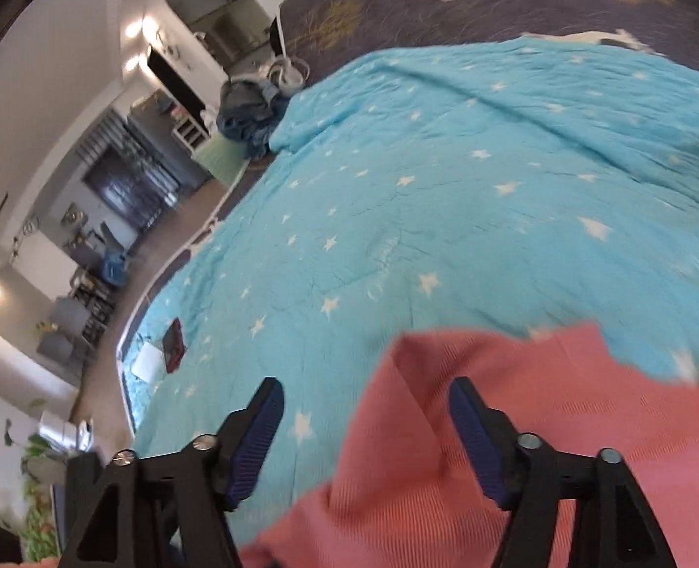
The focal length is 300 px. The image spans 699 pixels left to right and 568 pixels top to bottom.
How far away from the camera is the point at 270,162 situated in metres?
0.95

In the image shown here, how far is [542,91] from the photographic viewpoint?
1.123 ft

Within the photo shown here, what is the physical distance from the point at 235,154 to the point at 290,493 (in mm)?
1183

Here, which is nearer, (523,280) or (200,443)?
(200,443)

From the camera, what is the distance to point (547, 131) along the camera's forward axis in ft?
1.13

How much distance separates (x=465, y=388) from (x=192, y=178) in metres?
4.39

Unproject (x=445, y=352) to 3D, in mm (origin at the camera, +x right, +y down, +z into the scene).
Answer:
(59, 42, 177)

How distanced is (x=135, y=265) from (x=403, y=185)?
4480 millimetres

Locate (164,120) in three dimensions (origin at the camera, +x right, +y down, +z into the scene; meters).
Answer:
(-2.507, -2.228, 3.070)

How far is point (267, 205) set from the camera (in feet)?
2.22

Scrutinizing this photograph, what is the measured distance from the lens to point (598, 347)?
0.13 m

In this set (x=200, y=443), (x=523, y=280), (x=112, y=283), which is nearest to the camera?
(x=200, y=443)

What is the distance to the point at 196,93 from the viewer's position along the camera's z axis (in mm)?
2506

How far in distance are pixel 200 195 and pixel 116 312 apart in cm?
192.7

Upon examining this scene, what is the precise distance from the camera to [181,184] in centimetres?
373.8

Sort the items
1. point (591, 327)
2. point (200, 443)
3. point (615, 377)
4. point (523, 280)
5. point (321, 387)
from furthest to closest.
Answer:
point (321, 387) → point (523, 280) → point (591, 327) → point (615, 377) → point (200, 443)

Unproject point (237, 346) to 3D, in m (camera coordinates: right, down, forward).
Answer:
(-0.131, 0.070, 0.327)

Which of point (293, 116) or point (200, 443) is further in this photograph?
point (293, 116)

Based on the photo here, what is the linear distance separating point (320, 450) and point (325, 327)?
105mm

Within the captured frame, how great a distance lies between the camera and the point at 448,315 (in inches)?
8.04

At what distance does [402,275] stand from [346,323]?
6.1cm

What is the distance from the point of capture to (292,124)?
0.85 m

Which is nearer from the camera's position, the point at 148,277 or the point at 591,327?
the point at 591,327
